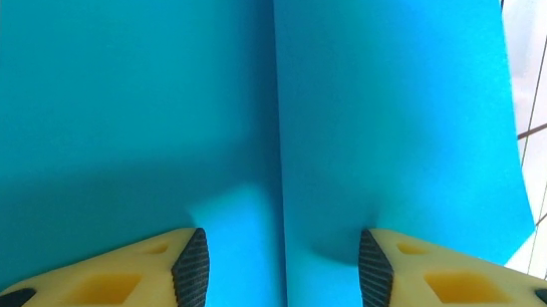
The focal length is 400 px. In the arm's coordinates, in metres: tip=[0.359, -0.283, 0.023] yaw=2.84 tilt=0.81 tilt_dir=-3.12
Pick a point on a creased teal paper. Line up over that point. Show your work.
Creased teal paper: at (397, 134)
Going straight down, the gripper lands at: (240, 221)
Offset right in the picture ≈ 0.035 m
Offset up in the picture ≈ 0.021 m
Picture right, in the arm's axes = (cos(yaw), sin(yaw)) = (cos(2.84), sin(2.84)) = (-0.955, 0.297)
Picture up, in the arm's axes = (-sin(yaw), cos(yaw)) = (-0.297, -0.955)
Move = offset right × picture right + offset up × picture up = 0.035 × (-0.955, 0.297) + 0.021 × (-0.297, -0.955) = (-0.040, -0.010) m
Goal = tip + move = (0.359, -0.283) + (-0.040, -0.010) = (0.319, -0.293) m
Distance to move = √((-0.040)² + (-0.010)²) = 0.041 m
Lined up before moving (within 0.02 m)? 0.041 ≥ 0.02, so no
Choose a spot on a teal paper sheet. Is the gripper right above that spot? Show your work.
Teal paper sheet: at (140, 114)
Going straight down, the gripper lands at: (240, 221)
Offset right in the picture ≈ -0.025 m
Offset up in the picture ≈ 0.033 m
Picture right, in the arm's axes = (cos(yaw), sin(yaw)) = (cos(2.84), sin(2.84)) = (-0.955, 0.297)
Picture up, in the arm's axes = (-sin(yaw), cos(yaw)) = (-0.297, -0.955)
Move = offset right × picture right + offset up × picture up = -0.025 × (-0.955, 0.297) + 0.033 × (-0.297, -0.955) = (0.014, -0.039) m
Goal = tip + move = (0.359, -0.283) + (0.014, -0.039) = (0.373, -0.322) m
Distance to move = √(0.014² + (-0.039)²) = 0.041 m
Lined up (within 0.02 m)? 0.041 ≥ 0.02, so no
